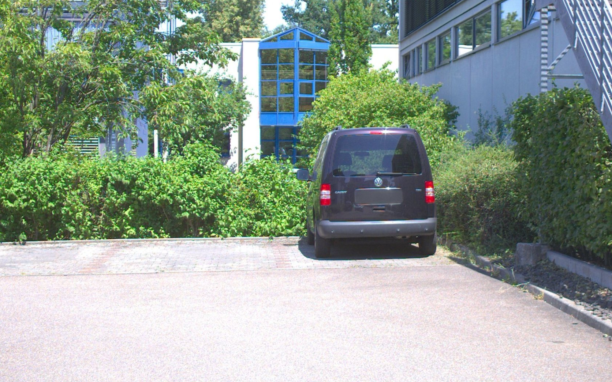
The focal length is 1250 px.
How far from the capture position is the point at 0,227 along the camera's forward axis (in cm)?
2152

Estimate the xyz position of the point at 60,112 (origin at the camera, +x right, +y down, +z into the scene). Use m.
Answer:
(-4.70, -1.50, 23.99)

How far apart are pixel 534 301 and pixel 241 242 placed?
8.83m

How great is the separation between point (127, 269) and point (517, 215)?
5278 mm

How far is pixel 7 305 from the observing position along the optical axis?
13425 mm

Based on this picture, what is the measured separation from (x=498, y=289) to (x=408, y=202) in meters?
3.47

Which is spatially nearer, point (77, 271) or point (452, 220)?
point (77, 271)

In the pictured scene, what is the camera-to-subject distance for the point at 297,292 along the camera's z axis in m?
14.0

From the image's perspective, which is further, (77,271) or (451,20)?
(451,20)

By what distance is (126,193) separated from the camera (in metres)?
21.4

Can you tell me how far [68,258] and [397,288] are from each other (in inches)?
242

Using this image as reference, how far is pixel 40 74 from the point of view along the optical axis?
71.3 feet

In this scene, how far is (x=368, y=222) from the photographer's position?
679 inches

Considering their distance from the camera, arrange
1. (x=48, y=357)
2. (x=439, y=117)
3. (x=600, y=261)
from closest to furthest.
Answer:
(x=48, y=357) < (x=600, y=261) < (x=439, y=117)

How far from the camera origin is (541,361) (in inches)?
373

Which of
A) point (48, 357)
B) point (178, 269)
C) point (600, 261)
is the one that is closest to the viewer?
point (48, 357)

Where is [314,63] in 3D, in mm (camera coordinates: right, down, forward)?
(492, -6983, 69036)

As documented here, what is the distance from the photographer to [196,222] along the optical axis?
868 inches

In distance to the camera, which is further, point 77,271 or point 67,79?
point 67,79

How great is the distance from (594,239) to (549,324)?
208 centimetres

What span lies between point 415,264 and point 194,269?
2.94 metres

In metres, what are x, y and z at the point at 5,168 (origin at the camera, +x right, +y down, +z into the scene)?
(-5.15, -0.39, 21.54)

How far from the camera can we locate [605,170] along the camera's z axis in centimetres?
1250
